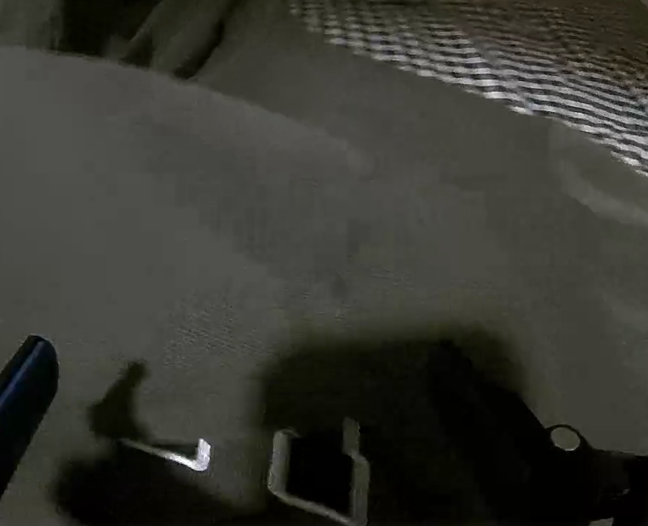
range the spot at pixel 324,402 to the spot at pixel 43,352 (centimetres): 8.3
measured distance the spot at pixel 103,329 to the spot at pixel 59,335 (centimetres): 1.7
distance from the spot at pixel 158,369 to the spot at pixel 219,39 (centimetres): 21.2
